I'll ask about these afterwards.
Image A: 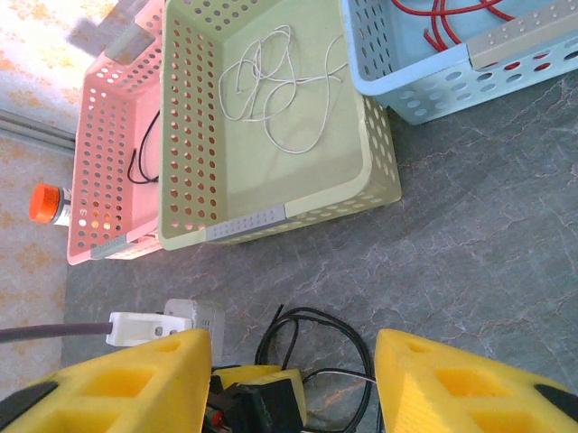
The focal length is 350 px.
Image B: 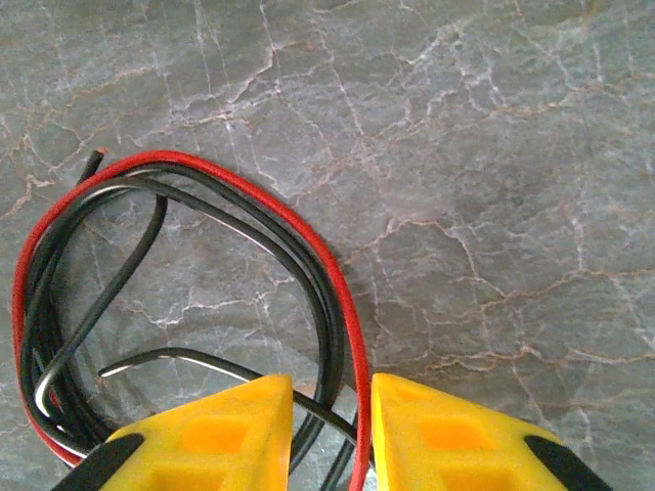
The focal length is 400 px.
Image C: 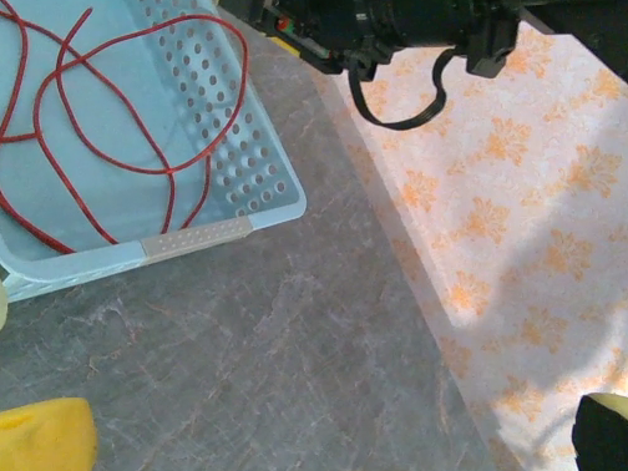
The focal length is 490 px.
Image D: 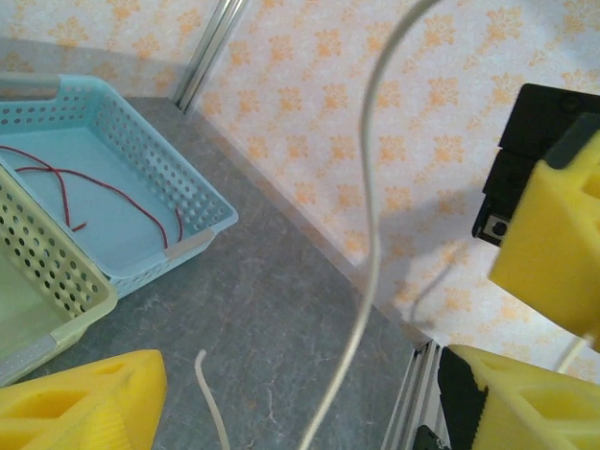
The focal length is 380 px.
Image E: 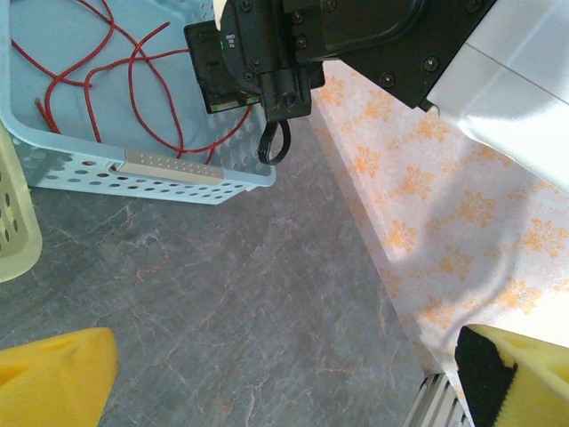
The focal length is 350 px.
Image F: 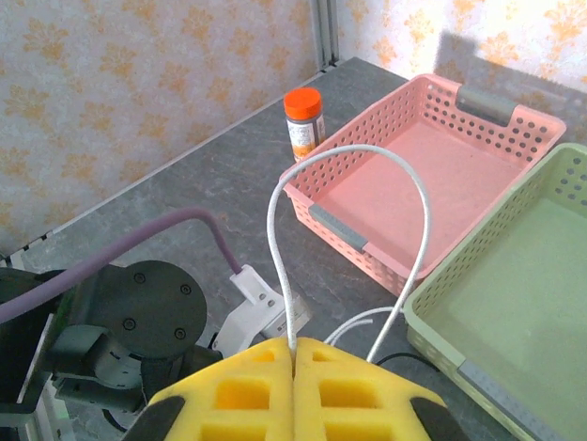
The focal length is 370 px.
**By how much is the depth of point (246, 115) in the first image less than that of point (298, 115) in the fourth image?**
34.2 cm

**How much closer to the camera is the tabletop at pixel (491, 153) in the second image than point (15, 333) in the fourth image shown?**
23.5 cm

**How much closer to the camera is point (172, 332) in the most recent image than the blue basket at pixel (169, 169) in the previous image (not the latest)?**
5.2 cm

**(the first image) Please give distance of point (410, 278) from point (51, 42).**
63.3 cm

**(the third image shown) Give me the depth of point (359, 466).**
40.8 cm

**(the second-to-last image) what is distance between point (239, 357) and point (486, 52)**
30.2 cm

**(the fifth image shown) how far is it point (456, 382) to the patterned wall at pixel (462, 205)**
30.4 cm

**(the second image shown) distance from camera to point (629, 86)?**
8.5 cm

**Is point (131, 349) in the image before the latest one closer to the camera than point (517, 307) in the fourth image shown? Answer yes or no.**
yes

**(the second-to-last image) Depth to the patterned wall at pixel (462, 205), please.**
53.1 cm

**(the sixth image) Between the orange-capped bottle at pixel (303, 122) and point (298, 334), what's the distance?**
27.7 cm

